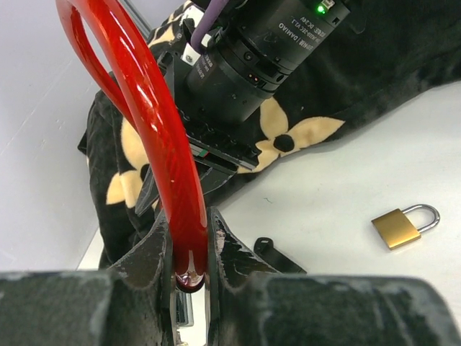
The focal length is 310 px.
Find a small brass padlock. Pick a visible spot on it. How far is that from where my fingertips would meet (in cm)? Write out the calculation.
Where the fingertips would meet: pixel (192, 213), depth ≈ 14.9 cm
Small brass padlock: pixel (399, 232), depth ≈ 31.9 cm
Ahead = object depth − fingertip depth = 31.9 − 14.9 = 17.0 cm
Right of the fingertips ≈ 21.1 cm
Down from the fingertips ≈ 4.2 cm
Straight-line distance = √(ahead² + right² + down²) = √(17.0² + 21.1² + 4.2²) = 27.4 cm
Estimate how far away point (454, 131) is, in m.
0.353
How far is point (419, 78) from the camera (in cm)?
38.8
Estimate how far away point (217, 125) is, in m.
0.224
